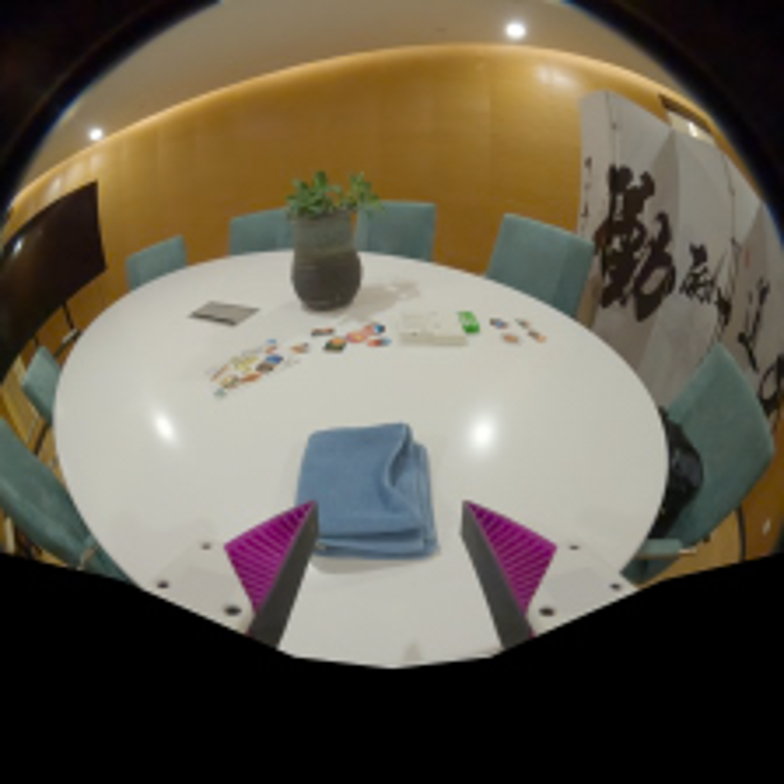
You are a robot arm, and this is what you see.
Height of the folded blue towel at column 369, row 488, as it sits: 5.2 cm
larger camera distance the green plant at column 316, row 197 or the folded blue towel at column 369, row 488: The green plant
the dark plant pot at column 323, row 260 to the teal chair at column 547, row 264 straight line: 98.4 cm
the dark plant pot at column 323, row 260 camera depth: 73.1 cm
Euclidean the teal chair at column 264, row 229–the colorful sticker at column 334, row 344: 147.3 cm
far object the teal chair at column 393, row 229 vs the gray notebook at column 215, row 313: The teal chair
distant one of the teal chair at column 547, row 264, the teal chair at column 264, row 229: The teal chair at column 264, row 229
